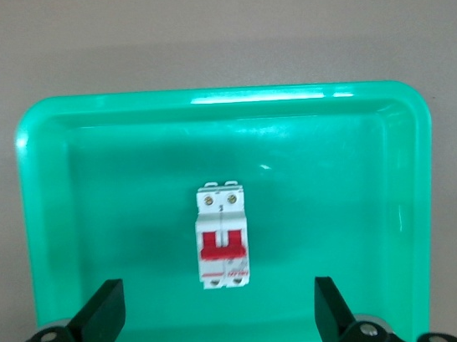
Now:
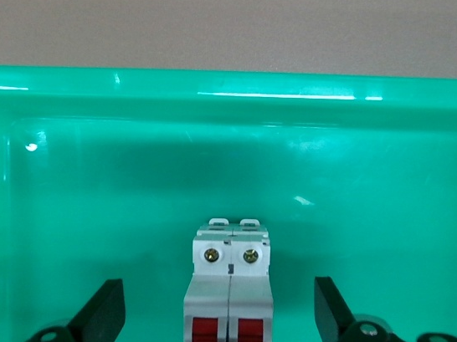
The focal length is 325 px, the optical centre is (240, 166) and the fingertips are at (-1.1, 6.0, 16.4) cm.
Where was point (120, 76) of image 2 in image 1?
[138, 96]
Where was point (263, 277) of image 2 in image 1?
[240, 211]
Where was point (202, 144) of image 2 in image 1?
[196, 135]
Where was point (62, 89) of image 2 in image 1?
[100, 108]
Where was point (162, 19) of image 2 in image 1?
[161, 54]
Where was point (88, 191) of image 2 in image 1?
[122, 174]
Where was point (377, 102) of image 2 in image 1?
[305, 99]
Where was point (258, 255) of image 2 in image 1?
[236, 198]
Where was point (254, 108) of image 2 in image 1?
[227, 109]
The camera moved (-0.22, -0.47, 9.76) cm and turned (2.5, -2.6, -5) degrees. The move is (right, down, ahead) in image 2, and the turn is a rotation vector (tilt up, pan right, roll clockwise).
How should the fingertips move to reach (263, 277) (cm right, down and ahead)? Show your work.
In image 1: (240, 211)
Lens distortion: small
Without the rotation = (240, 211) rotated by (-2.5, 2.6, 5) degrees = (250, 226)
Disparity in y = 226 - 277 = -51 px
Pixels from centre = 226 - 166 = 60 px
Depth = (focal length * move down - pixels from centre * move ahead) / disparity = (325 * (-0.47) - 60 * 9.76) / (-51) = (-152.75 - 585.6) / (-51) = -738.35 / (-51) = 14.5 cm
Right of the camera = (x - centre x) * depth / focal length = (263 - 240) * 14.5 / 325 = 1.0 cm
Down from the camera = (y - centre y) * depth / focal length = (277 - 166) * 14.5 / 325 = 5.0 cm
From the fingertips = (right, down, depth) - fingertips = (1.0, 5.0, 14.5) - (-1.1, 6.0, 16.4) = (2.1, -1.0, -1.9) cm
Would closing now pinch that exact spot? maybe
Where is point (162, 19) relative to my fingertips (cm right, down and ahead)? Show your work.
In image 1: (161, 54)
Lens distortion: small
Without the rotation = (161, 54) rotated by (-2.5, 2.6, 5) degrees = (187, 65)
Disparity in y = 65 - 19 = 46 px
Pixels from centre = 65 - 166 = -101 px
Depth = (focal length * move down - pixels from centre * move ahead) / disparity = (325 * (-0.47) - (-101) * 9.76) / 46 = (-152.75 - (-985.76)) / 46 = 833.01 / 46 = 18.1 cm
Right of the camera = (x - centre x) * depth / focal length = (162 - 240) * 18.1 / 325 = -4.3 cm
Down from the camera = (y - centre y) * depth / focal length = (19 - 166) * 18.1 / 325 = -8.2 cm
From the fingertips = (right, down, depth) - fingertips = (-4.3, -8.2, 18.1) - (-1.1, 6.0, 16.4) = (-3.2, -14.2, 1.7) cm
Would closing now pinch that exact spot? no
